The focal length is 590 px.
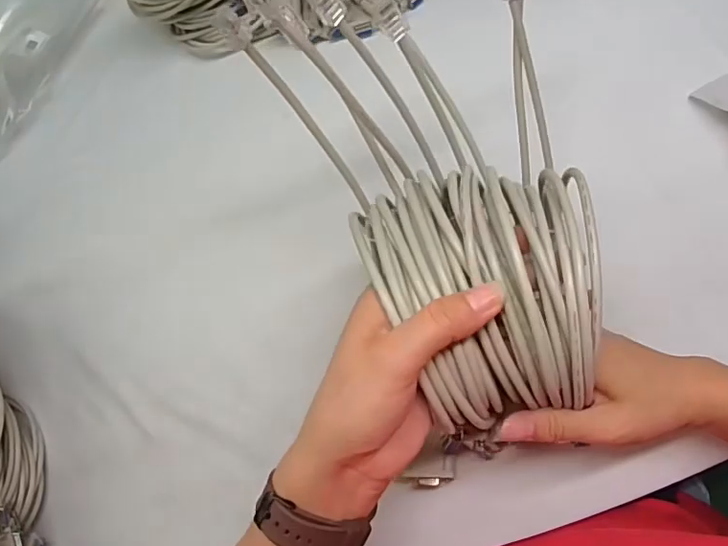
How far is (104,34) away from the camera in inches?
22.32

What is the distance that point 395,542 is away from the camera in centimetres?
36.8

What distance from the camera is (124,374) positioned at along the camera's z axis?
1.501 feet

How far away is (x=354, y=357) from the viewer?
261 millimetres

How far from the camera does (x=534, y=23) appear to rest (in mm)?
434

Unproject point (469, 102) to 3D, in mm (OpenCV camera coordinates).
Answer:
(86, -139, 464)

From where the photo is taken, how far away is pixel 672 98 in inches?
15.69

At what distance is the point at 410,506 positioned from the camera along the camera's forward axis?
0.37 metres

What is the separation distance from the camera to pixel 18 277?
52.6 cm

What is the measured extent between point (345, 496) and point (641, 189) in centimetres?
28.7

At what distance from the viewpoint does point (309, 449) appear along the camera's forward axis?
262mm

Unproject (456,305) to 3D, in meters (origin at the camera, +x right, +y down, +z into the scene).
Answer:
(0.040, 0.014, 0.255)

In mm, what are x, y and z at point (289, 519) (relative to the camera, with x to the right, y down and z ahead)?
(-37, 121, 270)

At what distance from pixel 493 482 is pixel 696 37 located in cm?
38.6
